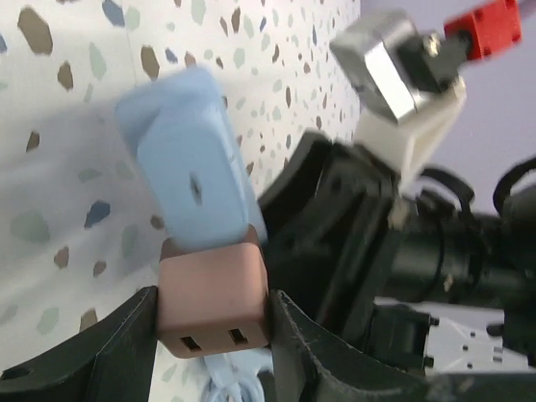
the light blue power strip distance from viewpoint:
0.12 m
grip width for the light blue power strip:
0.03 m
